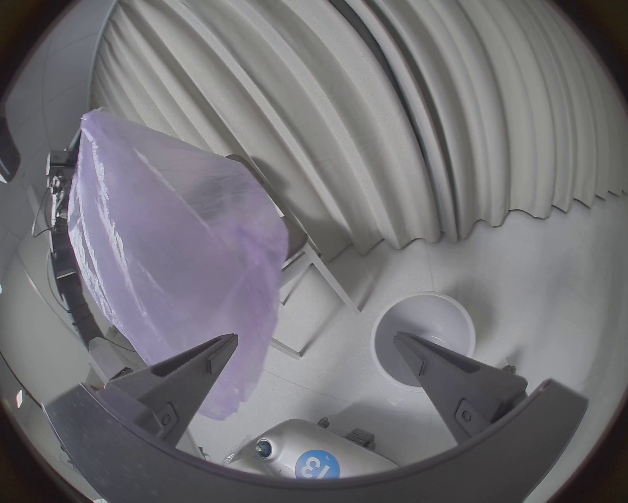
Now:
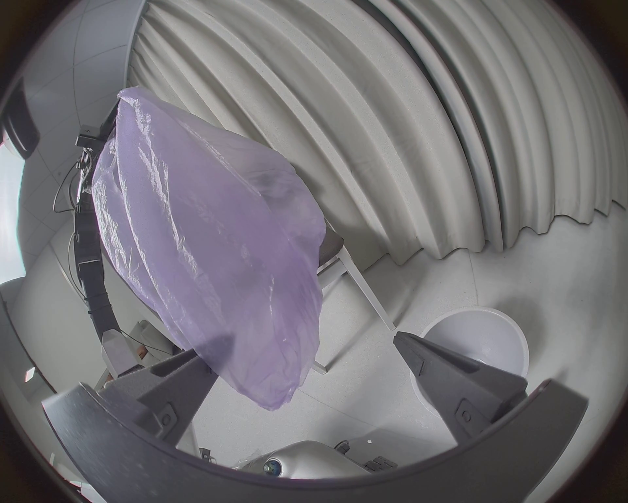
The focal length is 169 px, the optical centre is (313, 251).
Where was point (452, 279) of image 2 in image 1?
[410, 267]
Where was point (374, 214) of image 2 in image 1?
[337, 208]
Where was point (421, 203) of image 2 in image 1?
[380, 198]
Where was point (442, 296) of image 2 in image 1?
[401, 282]
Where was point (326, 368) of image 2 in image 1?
[300, 354]
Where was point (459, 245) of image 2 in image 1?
[416, 236]
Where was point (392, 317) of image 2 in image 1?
[356, 303]
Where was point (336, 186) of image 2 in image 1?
[301, 181]
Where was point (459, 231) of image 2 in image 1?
[416, 223]
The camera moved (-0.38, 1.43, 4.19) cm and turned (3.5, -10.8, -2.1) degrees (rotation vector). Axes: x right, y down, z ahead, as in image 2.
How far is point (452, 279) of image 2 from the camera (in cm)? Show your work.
In image 1: (410, 267)
Lens distortion: too large to triangulate
Estimated depth: about 55.7 cm
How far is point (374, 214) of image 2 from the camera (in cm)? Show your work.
In image 1: (337, 208)
Lens distortion: small
With the camera's turn undone = (337, 208) rotated by (-3.5, 10.8, 2.1) degrees = (372, 219)
Disparity in y = 219 - 214 = 5 px, too small to triangulate
Estimated depth: about 68.8 cm
